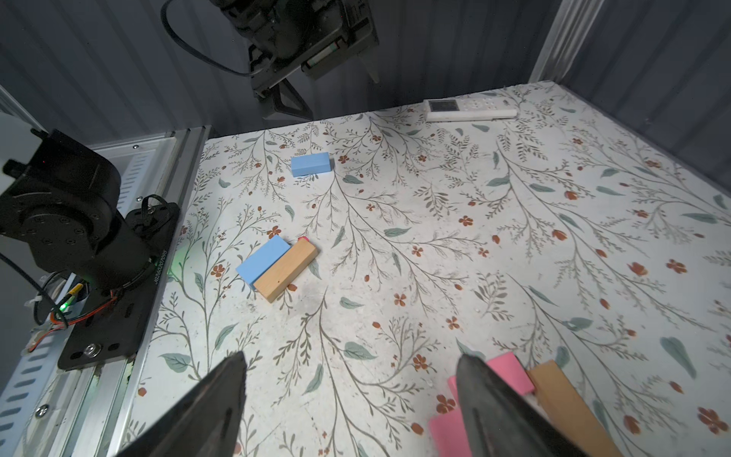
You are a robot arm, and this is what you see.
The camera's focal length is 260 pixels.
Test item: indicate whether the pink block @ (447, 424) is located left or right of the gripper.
Going by the photo, right.

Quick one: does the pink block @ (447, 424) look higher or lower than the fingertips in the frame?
The pink block @ (447, 424) is lower in the frame.

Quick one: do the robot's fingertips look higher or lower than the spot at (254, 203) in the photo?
In the photo, the robot's fingertips appear lower than the spot at (254, 203).

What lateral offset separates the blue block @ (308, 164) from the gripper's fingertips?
Just about 74 mm to the left.

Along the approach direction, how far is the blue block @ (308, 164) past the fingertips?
That'd be 326 mm.

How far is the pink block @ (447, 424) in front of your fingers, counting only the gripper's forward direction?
That'd be 49 mm.

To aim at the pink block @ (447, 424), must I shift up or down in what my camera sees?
Down, in its own frame.

